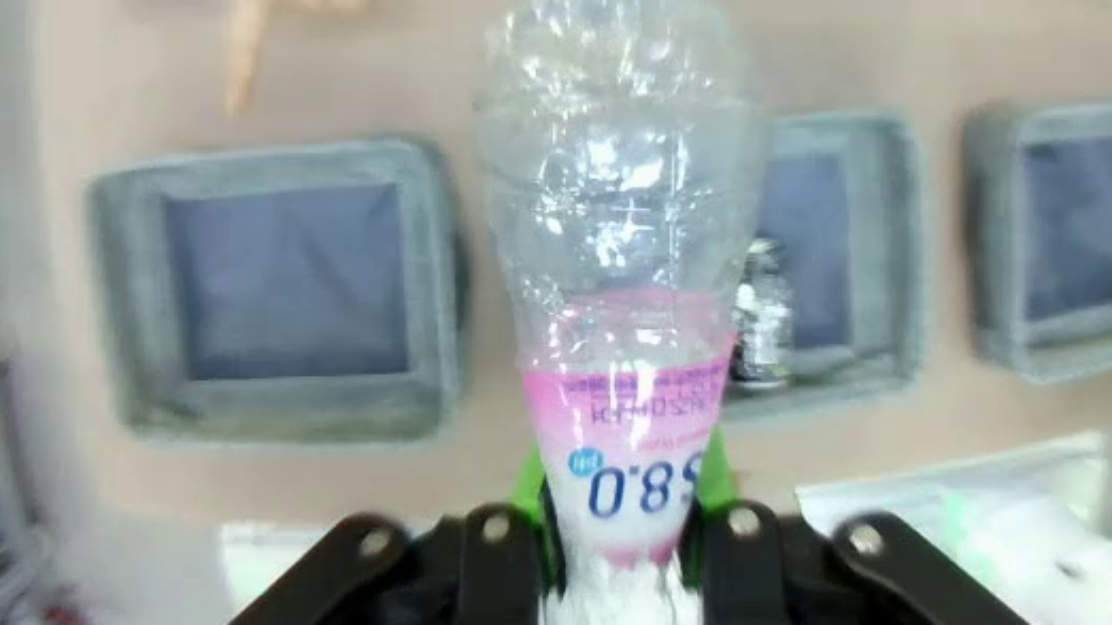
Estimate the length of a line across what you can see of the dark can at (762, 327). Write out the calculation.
Actual size ≈ 11.2 cm
Edge pixels: (760, 388), (766, 240)
Size in the image = √((766 - 760)² + (388 - 240)²) = 148 px
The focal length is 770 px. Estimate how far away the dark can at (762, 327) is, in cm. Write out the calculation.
Depth = focal length · actual size / size in the image = 770 · 11.2 / 148 = 58.3 cm
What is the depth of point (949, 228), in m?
0.615
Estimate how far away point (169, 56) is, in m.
0.579
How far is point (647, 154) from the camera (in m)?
0.099
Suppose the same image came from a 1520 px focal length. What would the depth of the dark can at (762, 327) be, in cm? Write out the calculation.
Depth = focal length · actual size / size in the image = 1520 · 11.2 / 148 = 115.0 cm
